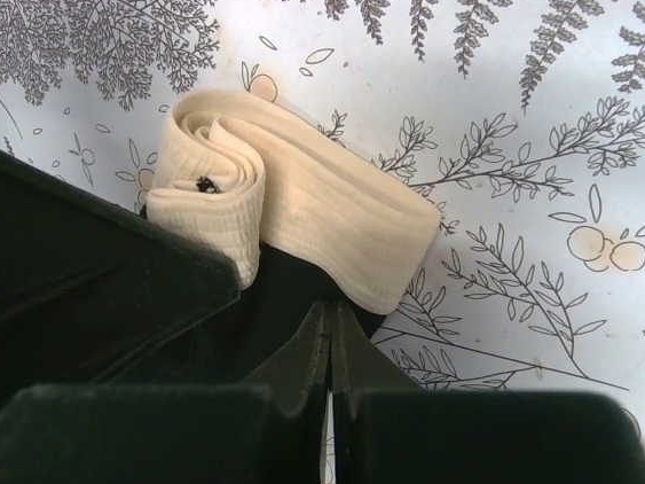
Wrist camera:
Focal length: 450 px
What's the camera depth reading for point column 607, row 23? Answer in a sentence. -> The z-distance from the camera to point column 607, row 23 is 10.4 centimeters.
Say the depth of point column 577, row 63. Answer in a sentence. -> From the viewpoint of this photo, point column 577, row 63 is 10.8 centimeters away.
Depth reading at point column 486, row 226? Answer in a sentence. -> From the lens, point column 486, row 226 is about 12.6 centimeters away.
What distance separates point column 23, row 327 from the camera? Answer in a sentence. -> Seen from the camera, point column 23, row 327 lies at a depth of 9.1 centimeters.
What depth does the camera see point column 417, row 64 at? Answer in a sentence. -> Point column 417, row 64 sits 12.4 centimeters from the camera.
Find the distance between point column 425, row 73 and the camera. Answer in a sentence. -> In camera coordinates, point column 425, row 73 has a depth of 12.3 centimeters.
